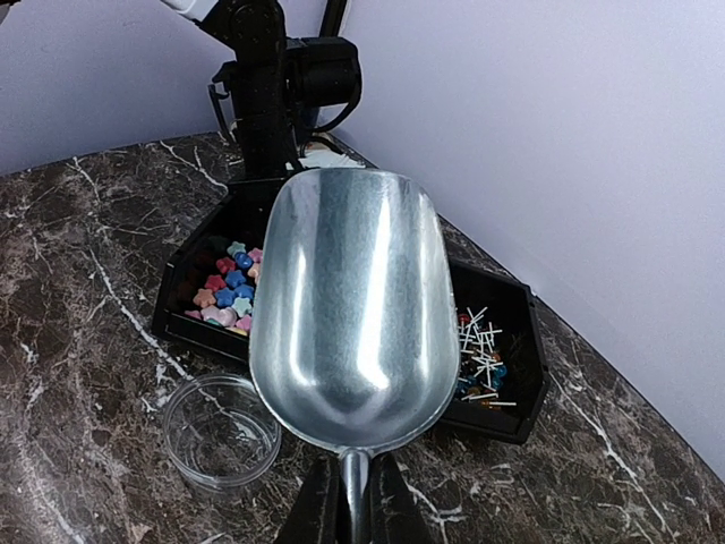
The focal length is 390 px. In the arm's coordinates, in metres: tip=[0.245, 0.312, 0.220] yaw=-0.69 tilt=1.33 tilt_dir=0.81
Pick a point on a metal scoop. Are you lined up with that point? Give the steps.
Metal scoop: at (354, 348)
Going straight down, the gripper lands at: (353, 470)
Offset right in the picture ≈ 0.000 m
Offset up in the picture ≈ 0.040 m
Picture right, in the arm's axes = (cos(yaw), sin(yaw)) = (cos(-0.69), sin(-0.69)) = (0.771, -0.637)
Picture up, in the arm's axes = (-sin(yaw), cos(yaw)) = (0.637, 0.771)
Move = offset right × picture right + offset up × picture up = 0.000 × (0.771, -0.637) + 0.040 × (0.637, 0.771) = (0.025, 0.031) m
New position = tip + move = (0.245, 0.312) + (0.025, 0.031) = (0.270, 0.343) m
Length of the move = √(0.025² + 0.031²) = 0.040 m
Lined up (within 0.02 m)? 0.040 ≥ 0.02, so no
